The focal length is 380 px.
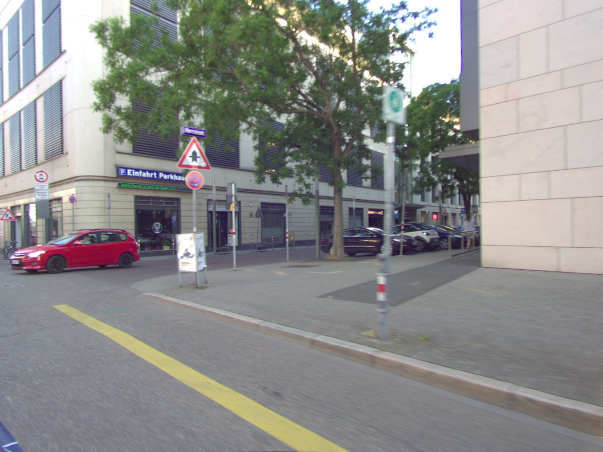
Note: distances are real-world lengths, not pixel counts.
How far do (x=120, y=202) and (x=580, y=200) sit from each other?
1926 centimetres

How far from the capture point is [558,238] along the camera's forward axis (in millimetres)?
9301

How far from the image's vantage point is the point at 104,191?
19.0m

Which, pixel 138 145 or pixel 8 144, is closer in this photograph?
pixel 138 145

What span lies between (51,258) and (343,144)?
37.5ft

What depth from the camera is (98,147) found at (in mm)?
18783

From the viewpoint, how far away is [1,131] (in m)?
27.3

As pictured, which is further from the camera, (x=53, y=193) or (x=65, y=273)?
(x=53, y=193)

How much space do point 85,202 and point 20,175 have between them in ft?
34.6

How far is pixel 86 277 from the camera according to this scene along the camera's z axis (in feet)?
32.6

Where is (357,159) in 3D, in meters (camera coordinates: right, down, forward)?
(2.24, -2.63, 15.42)

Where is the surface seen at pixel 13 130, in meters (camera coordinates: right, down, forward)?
(-20.44, -6.57, 25.42)

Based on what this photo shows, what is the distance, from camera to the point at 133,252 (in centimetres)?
1473

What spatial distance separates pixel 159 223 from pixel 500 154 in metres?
17.8

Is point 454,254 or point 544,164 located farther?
point 454,254

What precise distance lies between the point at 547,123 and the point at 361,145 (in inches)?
319

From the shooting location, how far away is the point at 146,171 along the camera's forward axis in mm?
20706

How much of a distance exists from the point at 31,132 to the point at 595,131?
27.9 meters

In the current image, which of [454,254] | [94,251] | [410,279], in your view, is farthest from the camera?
[94,251]

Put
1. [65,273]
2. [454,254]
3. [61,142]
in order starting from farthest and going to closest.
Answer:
1. [61,142]
2. [454,254]
3. [65,273]

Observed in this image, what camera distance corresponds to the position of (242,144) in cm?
2686

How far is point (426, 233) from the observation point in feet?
60.2

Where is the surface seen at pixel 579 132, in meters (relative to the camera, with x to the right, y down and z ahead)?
(6.31, -2.08, 8.98)
